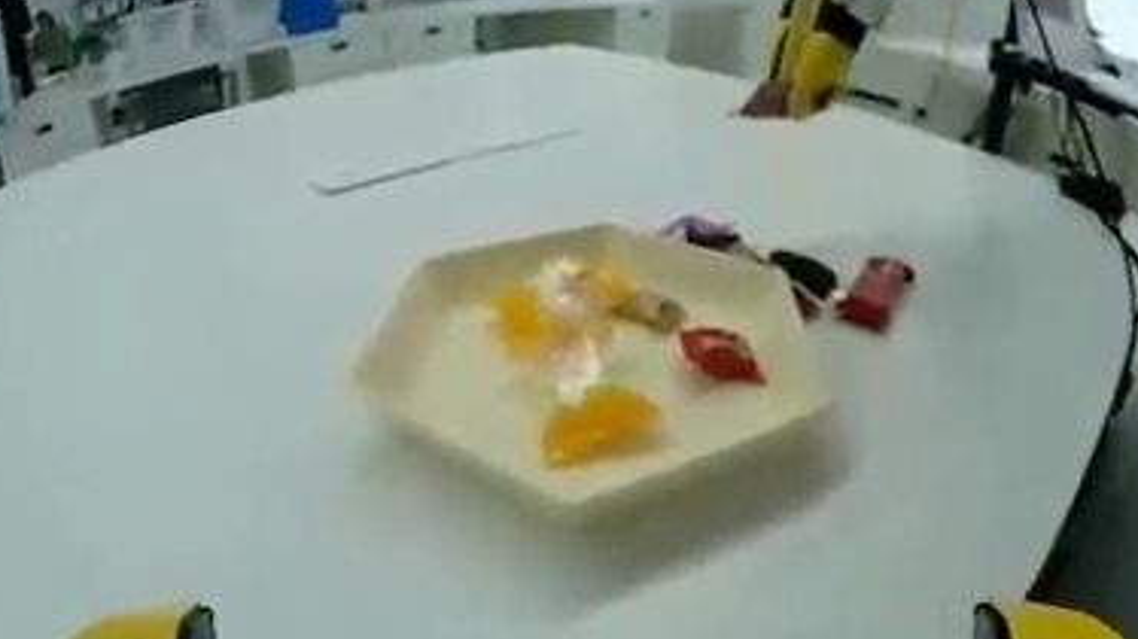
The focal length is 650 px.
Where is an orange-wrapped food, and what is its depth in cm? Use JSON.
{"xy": [610, 421], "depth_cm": 26.4}
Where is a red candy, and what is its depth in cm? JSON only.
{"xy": [716, 354], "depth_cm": 29.9}
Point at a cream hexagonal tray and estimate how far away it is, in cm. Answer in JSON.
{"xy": [433, 369], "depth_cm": 31.1}
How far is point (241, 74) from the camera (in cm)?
263.7
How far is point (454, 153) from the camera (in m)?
0.629
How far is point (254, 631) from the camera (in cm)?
19.1
